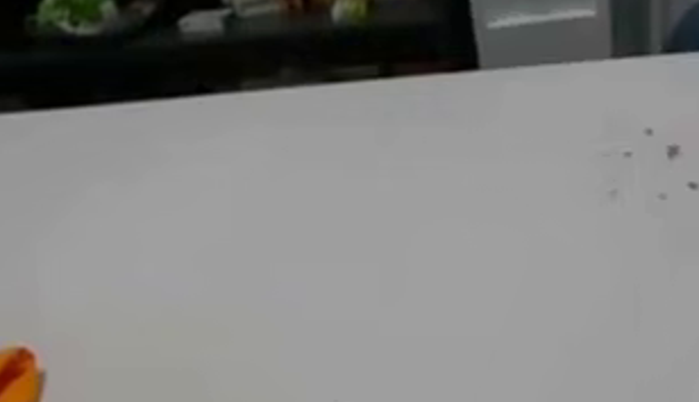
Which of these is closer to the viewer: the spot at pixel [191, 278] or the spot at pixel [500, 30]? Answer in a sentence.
Comparing the spot at pixel [191, 278] and the spot at pixel [500, 30], the smaller distance from the camera belongs to the spot at pixel [191, 278].
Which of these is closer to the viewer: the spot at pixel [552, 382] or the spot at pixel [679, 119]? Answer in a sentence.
Comparing the spot at pixel [552, 382] and the spot at pixel [679, 119], the smaller distance from the camera belongs to the spot at pixel [552, 382].
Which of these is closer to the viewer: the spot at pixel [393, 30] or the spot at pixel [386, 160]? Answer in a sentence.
Comparing the spot at pixel [393, 30] and the spot at pixel [386, 160], the smaller distance from the camera belongs to the spot at pixel [386, 160].
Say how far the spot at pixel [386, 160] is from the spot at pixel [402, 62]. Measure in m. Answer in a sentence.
distance from the spot at pixel [386, 160] to the spot at pixel [402, 62] is roughly 1.577 m
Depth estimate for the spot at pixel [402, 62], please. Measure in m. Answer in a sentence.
The spot at pixel [402, 62] is at a depth of 2.091 m.
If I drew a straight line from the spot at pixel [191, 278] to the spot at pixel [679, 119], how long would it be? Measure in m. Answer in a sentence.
A string stretched from the spot at pixel [191, 278] to the spot at pixel [679, 119] would measure 0.351 m.
